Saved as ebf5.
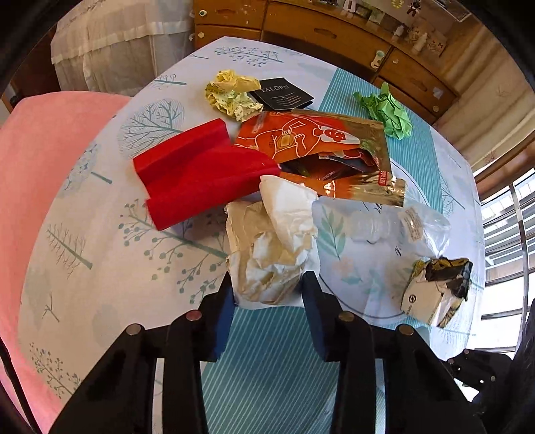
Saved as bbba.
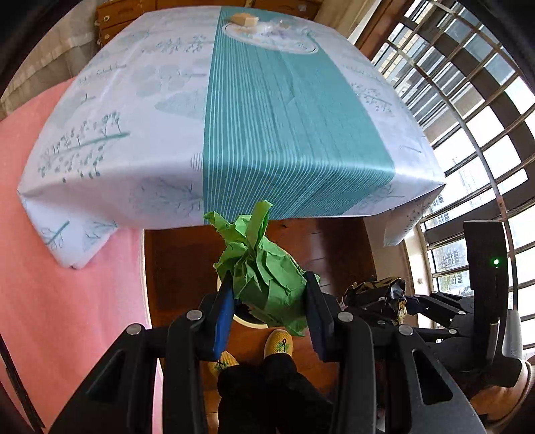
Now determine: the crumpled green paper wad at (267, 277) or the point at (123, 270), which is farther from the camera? the point at (123, 270)
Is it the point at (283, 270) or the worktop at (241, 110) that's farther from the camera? the worktop at (241, 110)
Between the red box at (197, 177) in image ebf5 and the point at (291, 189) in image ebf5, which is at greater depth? the red box at (197, 177) in image ebf5
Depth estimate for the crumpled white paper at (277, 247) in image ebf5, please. about 107 millimetres
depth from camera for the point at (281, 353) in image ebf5 about 142 millimetres
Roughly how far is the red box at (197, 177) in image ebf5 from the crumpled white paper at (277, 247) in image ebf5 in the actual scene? about 77 millimetres
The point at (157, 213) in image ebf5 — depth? about 118 millimetres
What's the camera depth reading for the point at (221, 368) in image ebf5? about 131 millimetres
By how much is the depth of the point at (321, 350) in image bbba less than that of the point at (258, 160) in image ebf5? 72 millimetres
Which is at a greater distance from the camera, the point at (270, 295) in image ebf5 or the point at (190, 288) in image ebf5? the point at (190, 288) in image ebf5
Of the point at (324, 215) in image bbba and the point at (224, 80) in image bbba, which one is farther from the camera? the point at (324, 215) in image bbba
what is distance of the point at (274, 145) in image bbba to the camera about 183 millimetres
